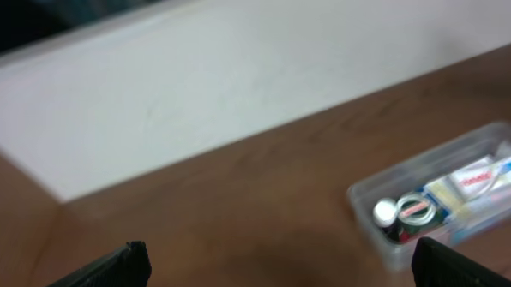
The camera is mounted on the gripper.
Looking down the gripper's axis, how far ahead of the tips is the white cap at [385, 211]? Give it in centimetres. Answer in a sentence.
In the pointing direction, the distance still to close between the jaws and the white cap at [385, 211] is 25.6 cm.
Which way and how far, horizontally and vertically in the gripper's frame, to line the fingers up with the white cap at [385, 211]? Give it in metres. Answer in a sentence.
Aligning the claw with the white cap at [385, 211] in the gripper's own frame takes 0.162 m right and 0.179 m down.
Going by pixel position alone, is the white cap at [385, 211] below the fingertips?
No.
